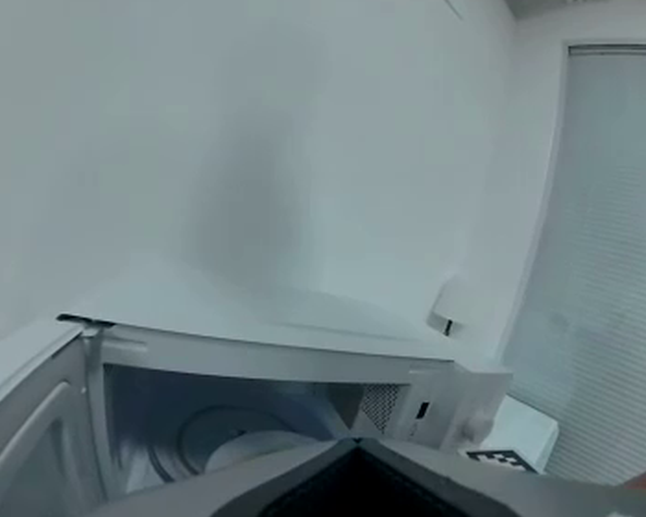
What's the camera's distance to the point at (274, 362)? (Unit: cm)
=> Close to 21.0cm.
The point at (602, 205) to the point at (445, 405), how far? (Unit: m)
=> Just about 1.011m.
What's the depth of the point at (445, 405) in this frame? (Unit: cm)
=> Maybe 26.2cm.
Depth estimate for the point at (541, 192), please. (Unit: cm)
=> 87.7cm or so.
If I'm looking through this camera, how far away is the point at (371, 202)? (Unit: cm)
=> Somewhere near 76.9cm.
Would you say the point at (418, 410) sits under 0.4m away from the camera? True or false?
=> True.
